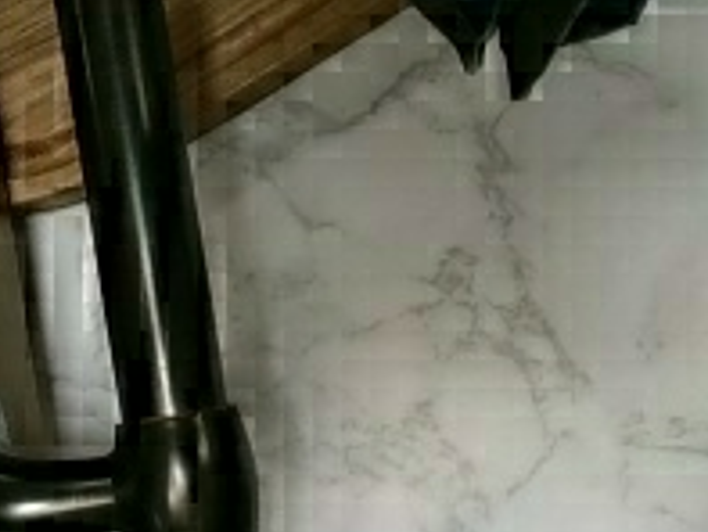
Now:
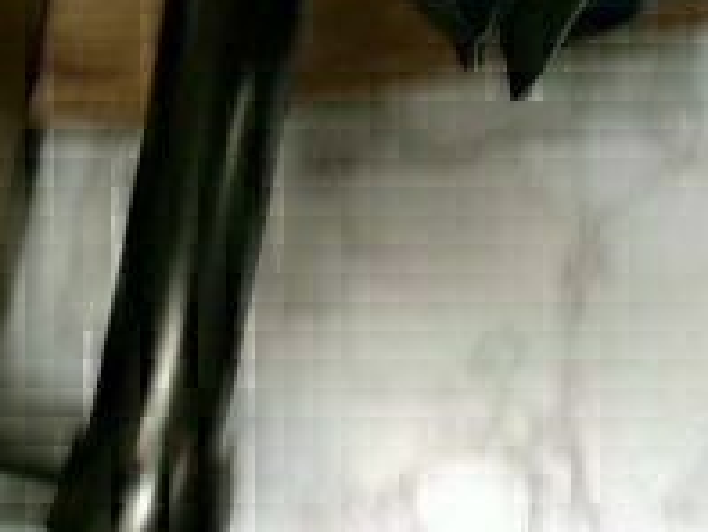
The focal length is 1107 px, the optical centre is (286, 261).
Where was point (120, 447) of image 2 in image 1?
[146, 438]
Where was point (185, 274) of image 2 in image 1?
[152, 276]
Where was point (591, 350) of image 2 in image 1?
[530, 240]
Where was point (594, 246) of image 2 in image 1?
[502, 155]
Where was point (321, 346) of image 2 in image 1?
[312, 317]
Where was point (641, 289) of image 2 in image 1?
[553, 176]
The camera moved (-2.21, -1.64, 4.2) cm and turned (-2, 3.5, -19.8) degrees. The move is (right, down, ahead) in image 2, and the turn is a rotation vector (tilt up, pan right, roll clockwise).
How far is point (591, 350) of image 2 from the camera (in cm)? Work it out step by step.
In image 1: (530, 240)
Lens distortion: small
Without the rotation = (530, 240) rotated by (2, -3.5, 19.8) degrees = (461, 274)
Parallax in x = 461 - 591 = -130 px
Pixels from centre = 461 - 286 = 175 px
Depth = (focal length * move right - pixels from centre * move ahead) / parallax = (1107 * (-2.21) - 175 * 4.2) / (-130) = (-2446.47 - 735) / (-130) = -3181.47 / (-130) = 24.5 cm
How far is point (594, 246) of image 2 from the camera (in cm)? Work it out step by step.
In image 1: (502, 155)
Lens distortion: small
Without the rotation = (502, 155) rotated by (2, -3.5, 19.8) degrees = (464, 185)
Parallax in x = 464 - 594 = -130 px
Pixels from centre = 464 - 286 = 178 px
Depth = (focal length * move right - pixels from centre * move ahead) / parallax = (1107 * (-2.21) - 178 * 4.2) / (-130) = (-2446.47 - 747.6) / (-130) = -3194.07 / (-130) = 24.6 cm
